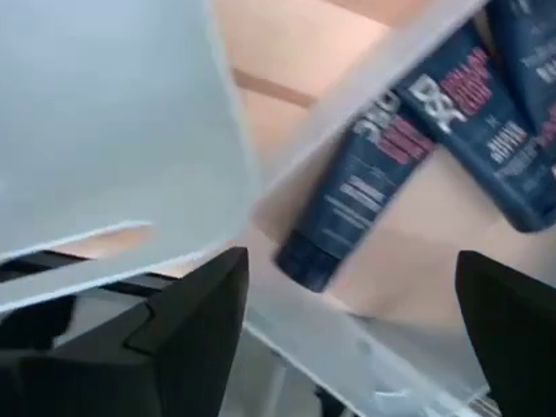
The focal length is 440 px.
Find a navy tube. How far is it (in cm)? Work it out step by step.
Pixel: (384, 146)
Edge pixels: (286, 272), (411, 112)
Span in the image = √((411 - 286)² + (272 - 112)²) = 203 px
Physical span ≈ 8.8 cm
Distance from the camera = focal length · physical span / span in the image = 440 · 8.8 / 203 = 19.1 cm
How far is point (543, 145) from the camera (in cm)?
19.9
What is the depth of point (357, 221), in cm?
18.4
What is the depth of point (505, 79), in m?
0.182
